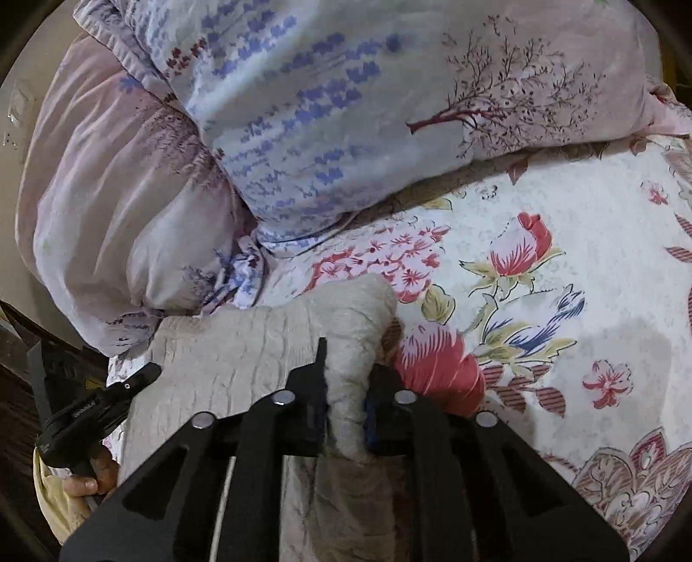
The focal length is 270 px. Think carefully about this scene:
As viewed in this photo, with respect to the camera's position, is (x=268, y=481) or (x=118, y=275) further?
(x=118, y=275)

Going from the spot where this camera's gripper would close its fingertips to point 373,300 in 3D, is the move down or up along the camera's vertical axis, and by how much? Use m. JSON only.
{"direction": "up", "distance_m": 0.029}

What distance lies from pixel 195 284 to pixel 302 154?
0.518ft

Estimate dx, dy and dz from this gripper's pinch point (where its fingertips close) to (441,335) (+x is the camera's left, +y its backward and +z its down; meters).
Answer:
(-0.049, -0.001, -0.009)

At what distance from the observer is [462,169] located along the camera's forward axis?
0.169 m

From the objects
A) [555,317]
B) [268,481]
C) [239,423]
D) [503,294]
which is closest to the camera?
[268,481]

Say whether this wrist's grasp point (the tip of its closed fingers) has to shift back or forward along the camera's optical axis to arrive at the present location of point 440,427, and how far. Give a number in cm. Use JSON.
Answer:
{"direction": "back", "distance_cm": 6.6}

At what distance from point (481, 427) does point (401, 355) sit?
0.075 m

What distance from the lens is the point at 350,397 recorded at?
3.40 inches

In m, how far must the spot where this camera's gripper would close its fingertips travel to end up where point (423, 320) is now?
0.045

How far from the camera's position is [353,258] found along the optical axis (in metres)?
0.184

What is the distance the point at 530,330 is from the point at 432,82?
13.7cm

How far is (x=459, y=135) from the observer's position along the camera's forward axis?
13.3 centimetres

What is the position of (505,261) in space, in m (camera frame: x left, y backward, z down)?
(-0.089, -0.129, -0.012)

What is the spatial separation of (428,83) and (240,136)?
0.389 ft

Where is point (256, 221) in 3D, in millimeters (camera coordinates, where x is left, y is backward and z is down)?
(82, -234, -58)

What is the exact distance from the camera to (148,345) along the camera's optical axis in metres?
0.334

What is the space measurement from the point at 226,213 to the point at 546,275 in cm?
24.1

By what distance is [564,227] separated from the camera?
11.4 cm

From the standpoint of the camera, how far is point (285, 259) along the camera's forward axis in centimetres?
22.4

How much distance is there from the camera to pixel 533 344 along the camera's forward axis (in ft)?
0.335

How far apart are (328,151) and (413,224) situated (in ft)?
0.240

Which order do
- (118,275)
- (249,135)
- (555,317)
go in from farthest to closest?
(118,275) > (249,135) > (555,317)

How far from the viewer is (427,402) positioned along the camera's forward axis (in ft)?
0.243

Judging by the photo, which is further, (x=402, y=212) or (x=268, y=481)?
(x=402, y=212)

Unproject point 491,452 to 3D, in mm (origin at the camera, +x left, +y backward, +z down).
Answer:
(-39, -52, 45)

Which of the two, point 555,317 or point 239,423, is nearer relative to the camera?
point 239,423
